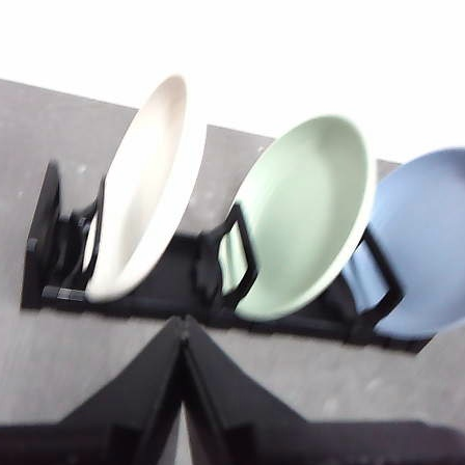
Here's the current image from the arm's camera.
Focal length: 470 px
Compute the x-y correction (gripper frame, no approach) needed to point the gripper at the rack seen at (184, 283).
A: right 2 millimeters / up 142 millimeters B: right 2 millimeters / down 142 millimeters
B
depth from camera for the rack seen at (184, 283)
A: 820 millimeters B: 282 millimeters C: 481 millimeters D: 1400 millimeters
C
